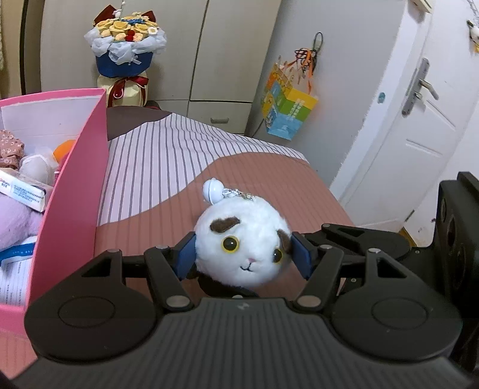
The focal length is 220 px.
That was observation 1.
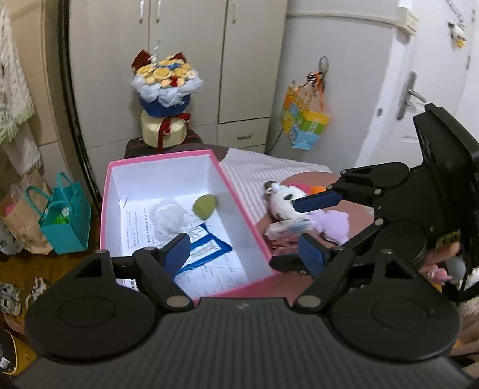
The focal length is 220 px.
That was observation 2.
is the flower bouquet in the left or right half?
left
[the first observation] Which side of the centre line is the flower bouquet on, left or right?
left
